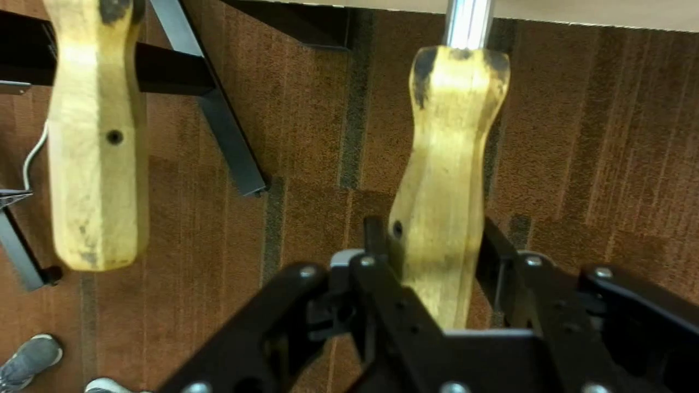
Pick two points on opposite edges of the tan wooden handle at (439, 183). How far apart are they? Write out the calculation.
Real span ≈ 2.9 cm
Edges: (402, 177), (483, 192)
Span in pixels = sqrt((483 - 402)^2 + (192 - 177)^2) = 82 px
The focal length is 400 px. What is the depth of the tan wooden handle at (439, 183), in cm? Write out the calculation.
Depth = focal length * real span / span in pixels = 400 * 2.9 / 82 = 14.1 cm
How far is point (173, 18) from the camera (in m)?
1.006
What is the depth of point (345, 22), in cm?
92.6
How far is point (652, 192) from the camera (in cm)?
87.6
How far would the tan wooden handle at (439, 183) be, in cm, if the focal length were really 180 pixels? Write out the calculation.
Depth = focal length * real span / span in pixels = 180 * 2.9 / 82 = 6.4 cm
